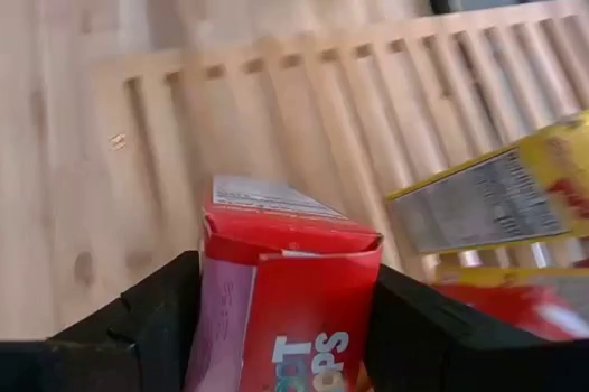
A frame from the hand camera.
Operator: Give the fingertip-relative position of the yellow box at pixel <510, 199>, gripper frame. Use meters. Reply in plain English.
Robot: Should be 0.099 m right, 0.005 m up and 0.043 m forward.
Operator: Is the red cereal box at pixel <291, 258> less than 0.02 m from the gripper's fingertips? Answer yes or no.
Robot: no
